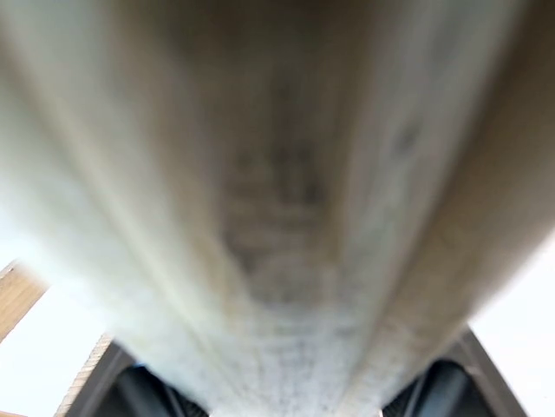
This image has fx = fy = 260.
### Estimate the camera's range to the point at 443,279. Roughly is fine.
About 7 cm.

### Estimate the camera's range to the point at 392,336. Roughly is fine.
About 7 cm.

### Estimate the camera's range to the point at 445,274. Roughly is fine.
About 7 cm.

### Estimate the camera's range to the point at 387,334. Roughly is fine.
About 7 cm.

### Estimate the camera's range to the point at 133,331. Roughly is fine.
About 7 cm.

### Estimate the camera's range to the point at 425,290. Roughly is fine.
About 7 cm.

